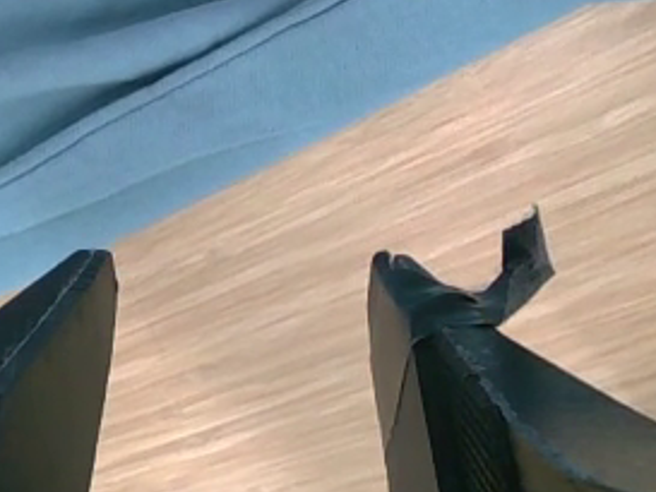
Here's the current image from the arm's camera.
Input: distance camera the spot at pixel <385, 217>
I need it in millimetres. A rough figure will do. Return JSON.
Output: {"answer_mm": 282}
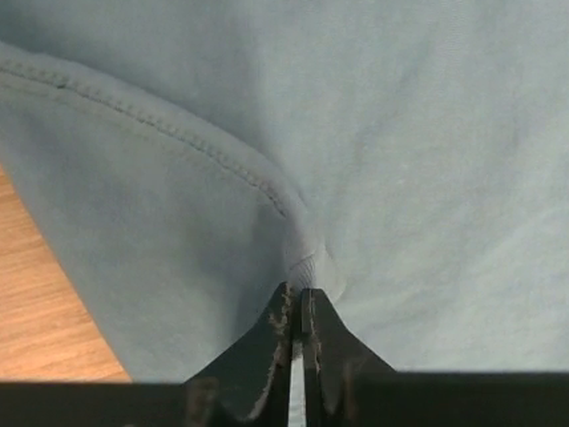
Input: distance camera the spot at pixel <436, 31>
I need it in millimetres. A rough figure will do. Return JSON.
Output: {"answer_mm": 159}
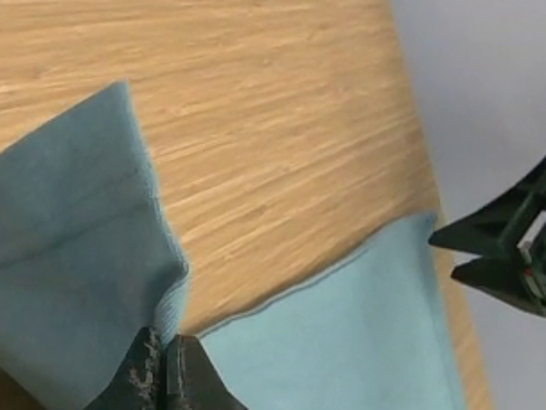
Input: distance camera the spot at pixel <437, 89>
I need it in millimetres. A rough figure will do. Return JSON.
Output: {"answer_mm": 713}
